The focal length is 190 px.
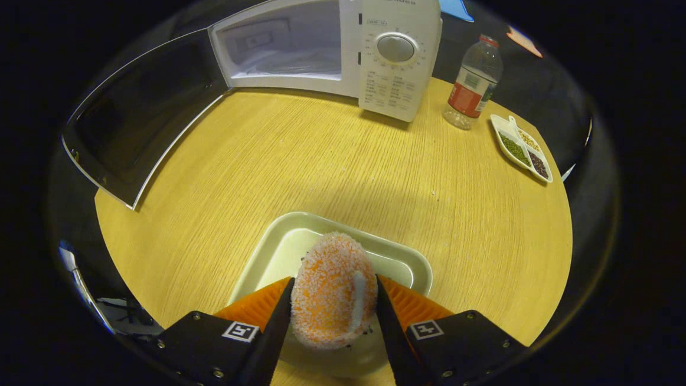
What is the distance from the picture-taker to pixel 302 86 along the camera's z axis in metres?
0.270

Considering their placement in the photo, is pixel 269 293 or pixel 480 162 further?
pixel 480 162

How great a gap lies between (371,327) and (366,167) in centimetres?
18.5

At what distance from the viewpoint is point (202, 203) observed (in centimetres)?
18.4

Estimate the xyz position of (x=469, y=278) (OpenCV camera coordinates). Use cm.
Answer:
(13.4, 9.8, 14.5)

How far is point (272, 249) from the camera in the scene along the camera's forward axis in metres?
0.160

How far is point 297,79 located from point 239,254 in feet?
1.010

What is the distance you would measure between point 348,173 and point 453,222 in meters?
0.133

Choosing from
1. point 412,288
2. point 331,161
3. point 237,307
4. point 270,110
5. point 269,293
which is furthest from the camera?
point 270,110

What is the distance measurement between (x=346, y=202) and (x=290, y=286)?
0.347 feet

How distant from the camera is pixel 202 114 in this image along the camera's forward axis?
0.915 feet

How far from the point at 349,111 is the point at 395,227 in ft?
0.681

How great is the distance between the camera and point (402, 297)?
10.2 cm

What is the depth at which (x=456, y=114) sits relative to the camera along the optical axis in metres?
0.246

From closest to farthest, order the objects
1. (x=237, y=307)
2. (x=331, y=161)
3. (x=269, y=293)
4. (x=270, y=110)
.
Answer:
1. (x=237, y=307)
2. (x=269, y=293)
3. (x=331, y=161)
4. (x=270, y=110)

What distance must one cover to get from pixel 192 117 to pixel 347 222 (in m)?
0.350

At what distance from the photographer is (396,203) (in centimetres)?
19.0

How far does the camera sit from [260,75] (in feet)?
0.878

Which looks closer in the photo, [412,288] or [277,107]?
[412,288]

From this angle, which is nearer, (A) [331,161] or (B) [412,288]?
(B) [412,288]

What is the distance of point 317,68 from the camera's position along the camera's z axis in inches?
10.86

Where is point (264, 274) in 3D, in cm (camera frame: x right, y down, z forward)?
(-7.3, 8.7, 15.0)

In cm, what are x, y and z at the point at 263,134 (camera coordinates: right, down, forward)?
(-11.2, -9.7, 24.2)
